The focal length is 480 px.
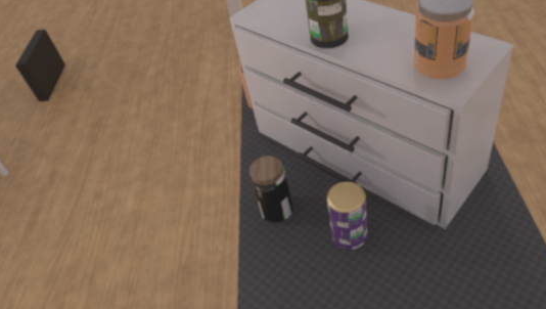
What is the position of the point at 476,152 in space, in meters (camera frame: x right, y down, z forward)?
(0.367, -0.002, 0.841)

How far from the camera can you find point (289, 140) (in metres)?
1.058

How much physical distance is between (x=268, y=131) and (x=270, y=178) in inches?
9.79

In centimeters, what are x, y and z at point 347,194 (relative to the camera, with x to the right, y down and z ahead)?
(12.8, 6.9, 82.6)

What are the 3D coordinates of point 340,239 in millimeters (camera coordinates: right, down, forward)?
(124, 154, 873)

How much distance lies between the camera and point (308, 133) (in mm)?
985

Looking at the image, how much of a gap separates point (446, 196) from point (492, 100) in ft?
0.596

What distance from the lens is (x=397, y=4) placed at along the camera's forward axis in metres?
2.713

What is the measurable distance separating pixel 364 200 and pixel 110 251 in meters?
1.311

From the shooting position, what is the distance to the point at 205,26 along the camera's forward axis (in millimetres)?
2872

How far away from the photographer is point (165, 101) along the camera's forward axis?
242.8 centimetres

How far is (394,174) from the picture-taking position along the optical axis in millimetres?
872

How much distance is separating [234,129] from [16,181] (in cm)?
95.5

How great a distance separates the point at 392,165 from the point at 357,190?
3.32 inches

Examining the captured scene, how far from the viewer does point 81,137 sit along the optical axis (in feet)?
7.682

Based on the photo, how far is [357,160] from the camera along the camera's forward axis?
0.921m

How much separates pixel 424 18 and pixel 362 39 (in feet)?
0.567

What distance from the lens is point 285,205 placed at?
934 mm
